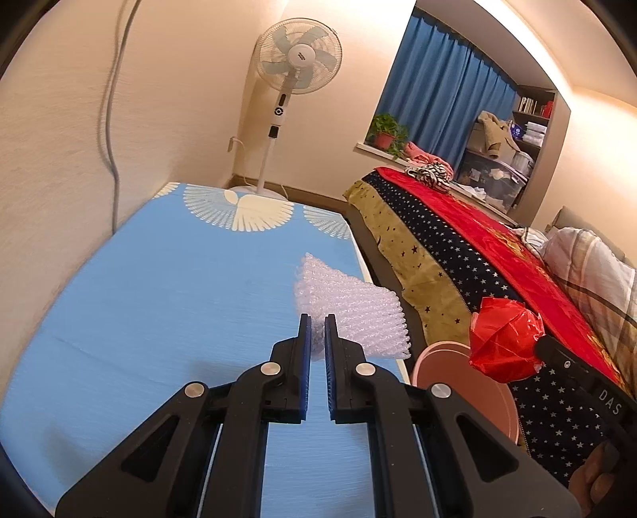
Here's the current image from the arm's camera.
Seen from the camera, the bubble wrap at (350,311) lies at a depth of 15.0 cm.
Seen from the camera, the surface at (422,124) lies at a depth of 199.1 cm.
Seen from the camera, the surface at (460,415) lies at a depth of 5.1 cm.
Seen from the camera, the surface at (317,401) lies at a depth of 22.3 cm.
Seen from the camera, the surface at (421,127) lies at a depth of 200.4 cm.
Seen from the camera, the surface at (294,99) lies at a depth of 126.0 cm.
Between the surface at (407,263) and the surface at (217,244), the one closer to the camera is the surface at (217,244).
